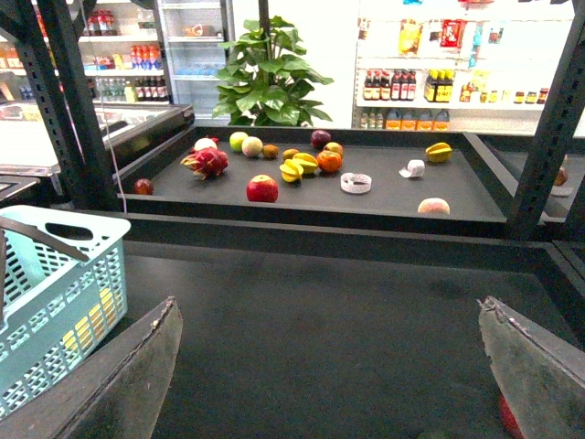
Measured from the camera, the basket @ (x=55, y=303) is forty-nine centimetres away.
The real-world distance between the basket @ (x=55, y=303) and the surface at (x=404, y=174) is approximately one hundred seven centimetres.
The surface at (x=205, y=335) has a depth from the camera of sixty-five centimetres.
Depth-wise, of the surface at (x=58, y=114) and the surface at (x=220, y=403), the nearer is the surface at (x=220, y=403).
In the depth comparison of the surface at (x=404, y=174) and the surface at (x=540, y=158), the closer one is the surface at (x=540, y=158).
The camera is separated from the surface at (x=185, y=400) by fifty-four centimetres.
